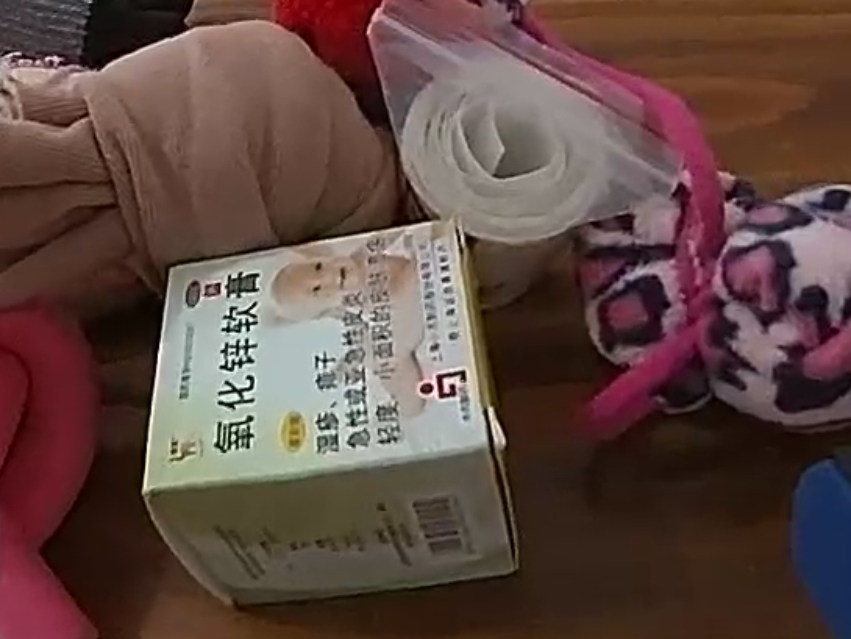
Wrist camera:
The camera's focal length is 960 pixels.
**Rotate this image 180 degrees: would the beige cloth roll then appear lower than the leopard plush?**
yes

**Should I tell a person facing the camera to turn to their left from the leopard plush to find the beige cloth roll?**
no

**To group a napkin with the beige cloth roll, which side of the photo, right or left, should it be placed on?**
left

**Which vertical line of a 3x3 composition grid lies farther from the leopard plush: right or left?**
left

